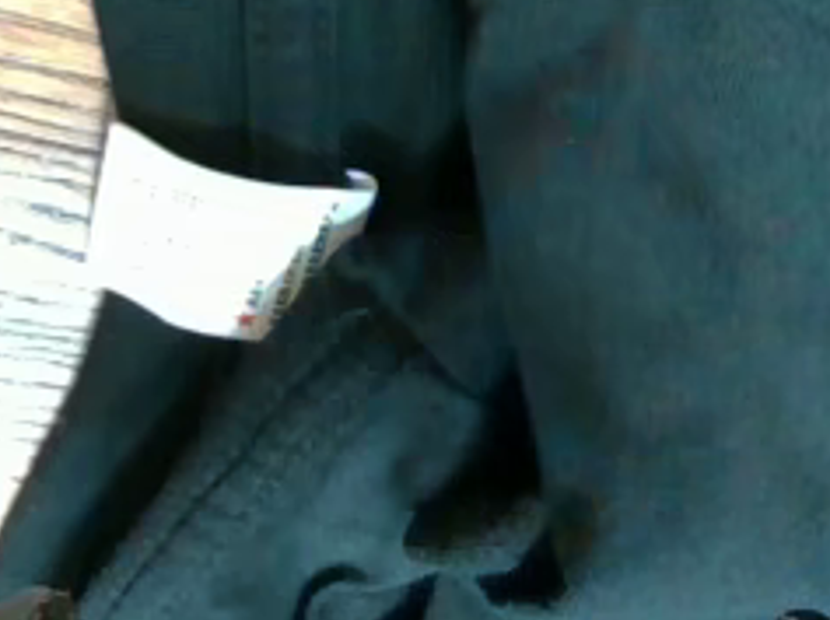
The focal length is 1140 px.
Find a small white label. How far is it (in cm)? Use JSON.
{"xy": [208, 243], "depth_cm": 14.7}
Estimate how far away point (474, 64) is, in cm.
14.0
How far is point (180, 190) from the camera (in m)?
0.14
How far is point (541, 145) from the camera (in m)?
0.14
